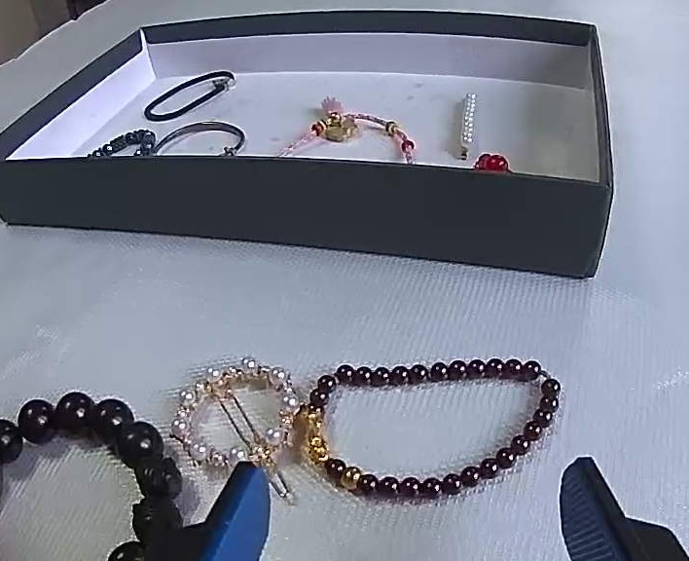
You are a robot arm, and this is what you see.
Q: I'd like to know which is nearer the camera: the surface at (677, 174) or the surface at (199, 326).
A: The surface at (199, 326), by the look of it.
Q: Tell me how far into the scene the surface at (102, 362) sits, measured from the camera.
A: Its depth is about 20.3 cm.
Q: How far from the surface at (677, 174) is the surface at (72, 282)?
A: They're about 27.6 cm apart.
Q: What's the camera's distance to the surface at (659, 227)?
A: 22.0 cm or so.
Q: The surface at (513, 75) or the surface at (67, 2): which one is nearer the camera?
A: The surface at (513, 75) is closest.
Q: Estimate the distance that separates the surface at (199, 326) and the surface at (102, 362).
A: 3.8 cm or so.
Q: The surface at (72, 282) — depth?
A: Close to 24.1 cm.
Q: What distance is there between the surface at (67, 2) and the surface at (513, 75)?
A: Close to 265.8 cm.
